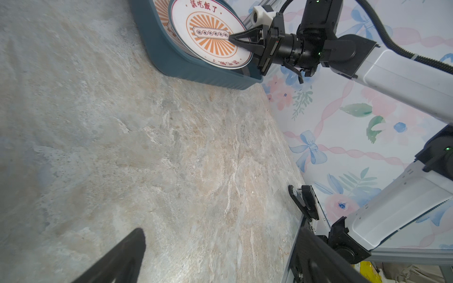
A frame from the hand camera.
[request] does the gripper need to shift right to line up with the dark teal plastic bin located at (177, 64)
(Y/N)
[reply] N
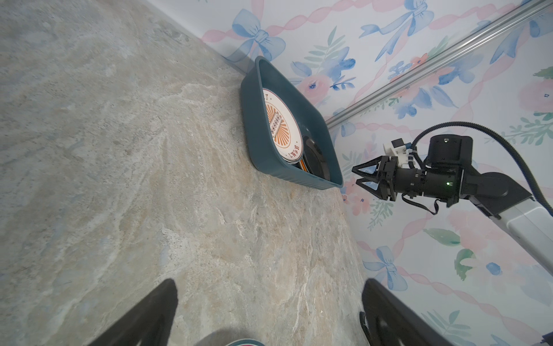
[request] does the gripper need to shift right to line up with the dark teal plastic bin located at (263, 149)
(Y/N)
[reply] N
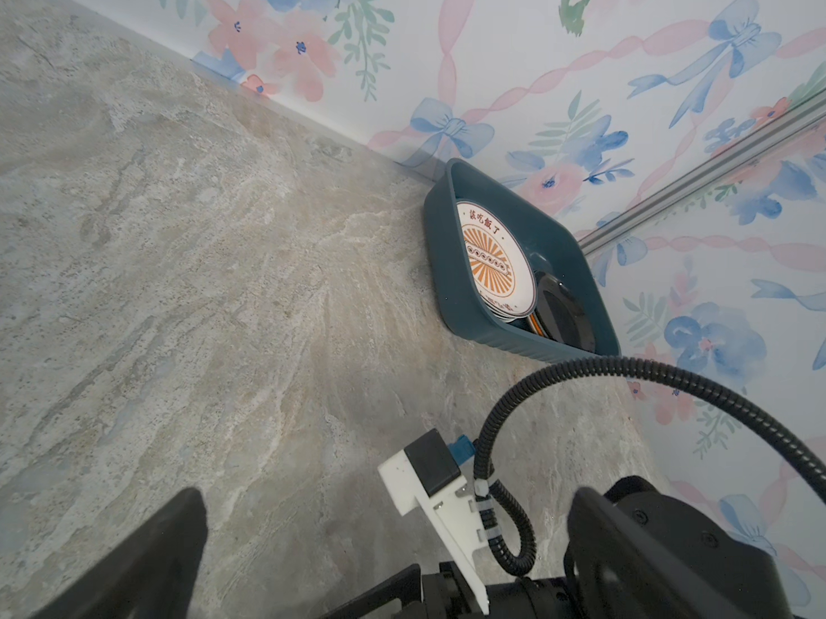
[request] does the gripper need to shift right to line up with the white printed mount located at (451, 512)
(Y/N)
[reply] Y
